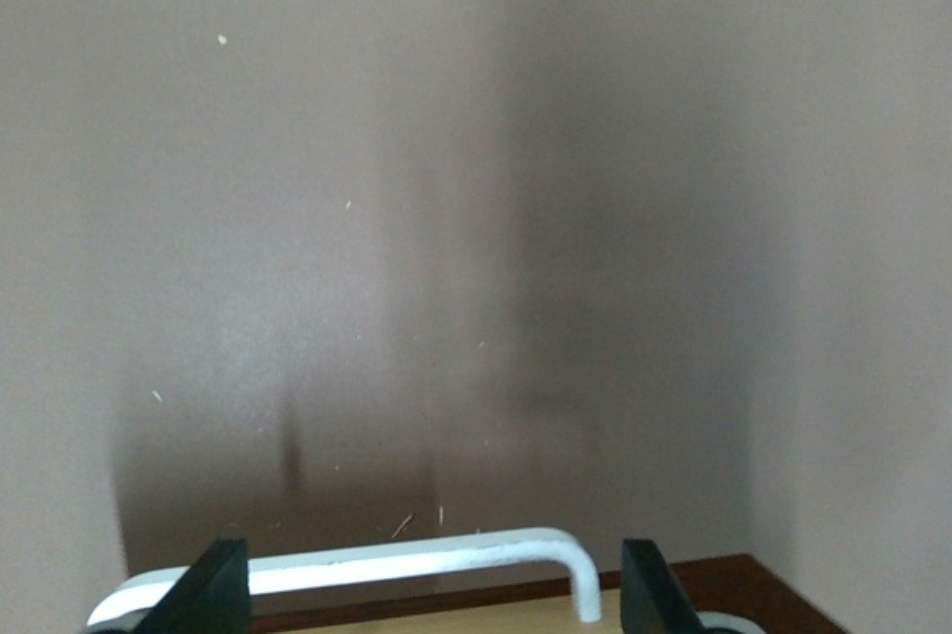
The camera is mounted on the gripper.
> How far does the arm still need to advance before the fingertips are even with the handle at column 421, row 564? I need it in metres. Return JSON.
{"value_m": 0.047}
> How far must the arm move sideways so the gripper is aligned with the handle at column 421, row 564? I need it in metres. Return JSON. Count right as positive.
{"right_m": -0.008}
